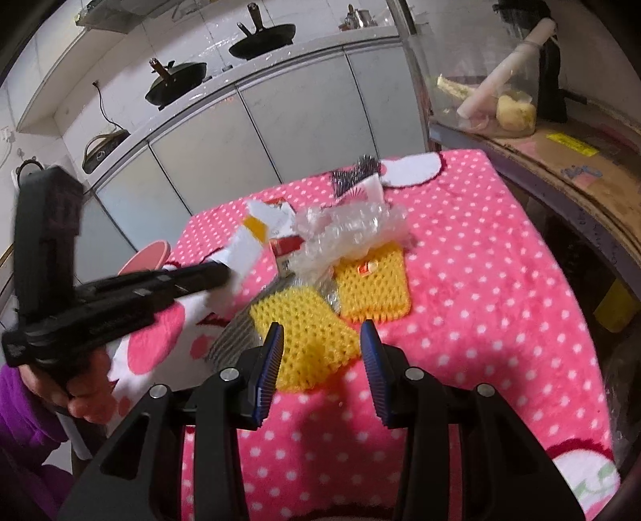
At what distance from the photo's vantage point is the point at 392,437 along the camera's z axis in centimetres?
11.3

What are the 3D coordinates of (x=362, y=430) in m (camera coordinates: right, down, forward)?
(0.025, 0.100, 0.122)

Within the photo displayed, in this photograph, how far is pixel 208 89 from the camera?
0.612 m

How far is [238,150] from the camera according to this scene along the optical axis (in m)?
0.791

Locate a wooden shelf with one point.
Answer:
(580, 168)

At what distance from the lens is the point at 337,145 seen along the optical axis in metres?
0.850

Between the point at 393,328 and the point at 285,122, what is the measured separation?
82.3 cm

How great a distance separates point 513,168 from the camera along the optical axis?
232 millimetres

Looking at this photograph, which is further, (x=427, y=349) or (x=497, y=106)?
(x=497, y=106)

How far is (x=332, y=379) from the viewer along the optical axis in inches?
6.06

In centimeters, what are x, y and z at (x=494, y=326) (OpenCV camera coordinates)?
(12.0, 4.3, 13.5)

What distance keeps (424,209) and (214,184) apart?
2.753 ft

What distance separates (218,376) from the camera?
75mm

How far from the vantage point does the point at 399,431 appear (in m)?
0.114

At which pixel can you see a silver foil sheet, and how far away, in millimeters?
(232, 341), 196 millimeters

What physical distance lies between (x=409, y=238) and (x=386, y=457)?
0.607 feet

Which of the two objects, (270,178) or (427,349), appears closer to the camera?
(427,349)

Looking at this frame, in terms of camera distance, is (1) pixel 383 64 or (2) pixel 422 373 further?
(1) pixel 383 64

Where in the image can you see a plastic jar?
(500,92)

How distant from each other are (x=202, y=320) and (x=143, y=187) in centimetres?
87.9
